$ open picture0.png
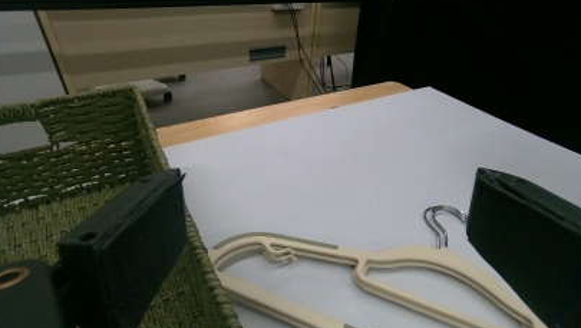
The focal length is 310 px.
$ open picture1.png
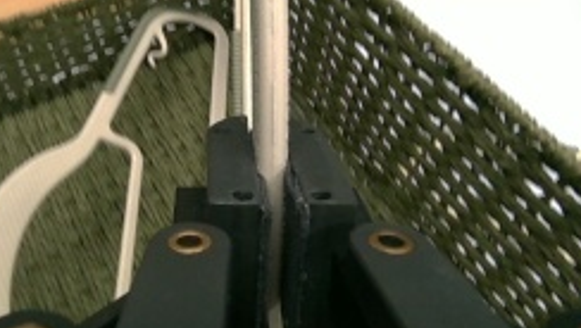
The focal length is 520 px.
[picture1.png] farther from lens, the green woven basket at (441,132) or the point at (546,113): point at (546,113)
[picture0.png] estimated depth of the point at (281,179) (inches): 16
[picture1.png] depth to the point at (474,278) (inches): 11
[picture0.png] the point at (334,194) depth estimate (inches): 16
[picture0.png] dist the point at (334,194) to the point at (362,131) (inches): 7
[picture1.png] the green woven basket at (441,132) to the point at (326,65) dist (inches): 3
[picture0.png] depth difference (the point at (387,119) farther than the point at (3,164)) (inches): 10
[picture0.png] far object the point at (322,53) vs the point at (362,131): point at (322,53)
